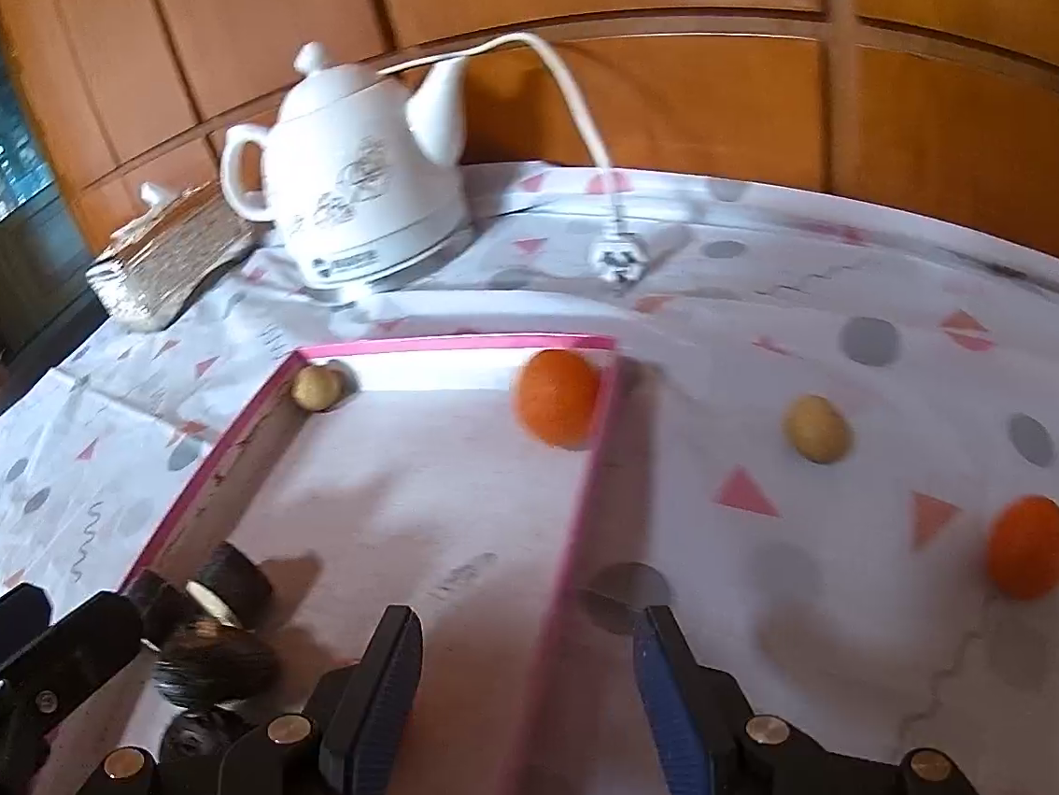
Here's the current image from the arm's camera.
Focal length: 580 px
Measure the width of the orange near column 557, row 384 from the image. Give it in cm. Looks like 3.3 cm.
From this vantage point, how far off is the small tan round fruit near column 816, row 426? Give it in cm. The camera is 21.3 cm from the small tan round fruit near column 816, row 426.
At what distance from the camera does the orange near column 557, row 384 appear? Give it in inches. The depth is 8.8 in.
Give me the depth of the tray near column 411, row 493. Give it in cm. That's 24.8 cm.
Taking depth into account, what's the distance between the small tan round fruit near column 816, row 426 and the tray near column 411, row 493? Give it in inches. Just about 6.9 in.
